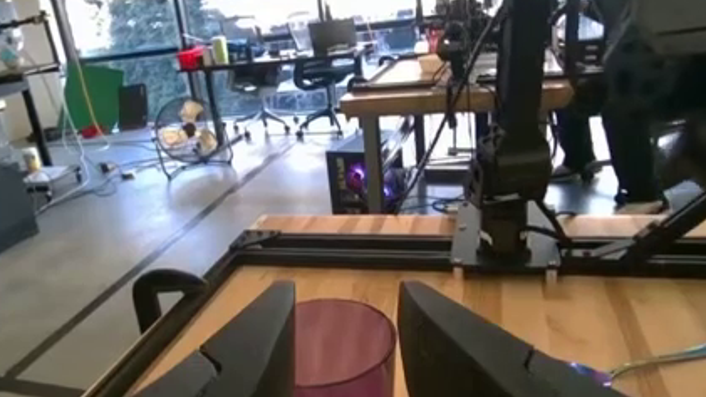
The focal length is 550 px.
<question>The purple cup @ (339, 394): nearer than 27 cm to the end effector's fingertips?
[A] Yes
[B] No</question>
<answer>A</answer>
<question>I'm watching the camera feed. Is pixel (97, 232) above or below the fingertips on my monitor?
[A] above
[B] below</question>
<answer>A</answer>
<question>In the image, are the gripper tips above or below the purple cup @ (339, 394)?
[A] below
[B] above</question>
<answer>B</answer>
